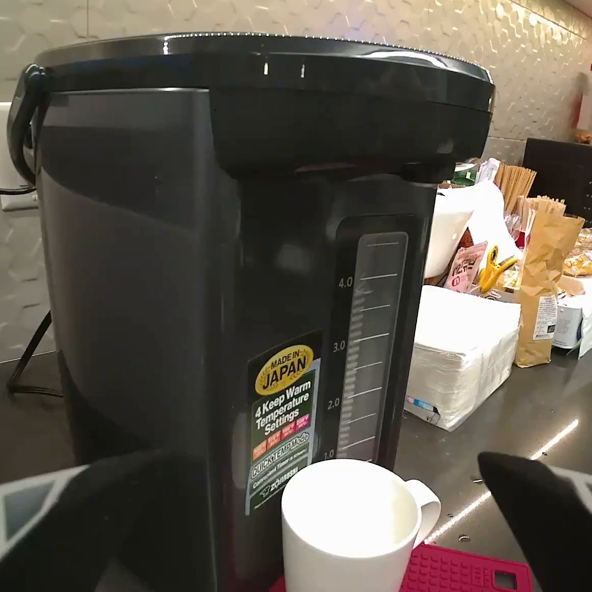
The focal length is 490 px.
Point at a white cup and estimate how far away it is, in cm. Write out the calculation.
Pixel: (345, 561)
Edges: (283, 554), (410, 554)
Size in the image = 410 - 283 = 127 px
Physical size: about 7.0 cm
Distance = focal length * physical size / size in the image = 490 * 7.0 / 127 = 27.0 cm
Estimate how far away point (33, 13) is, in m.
0.483
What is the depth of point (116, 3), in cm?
53.5
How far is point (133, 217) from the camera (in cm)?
21.5
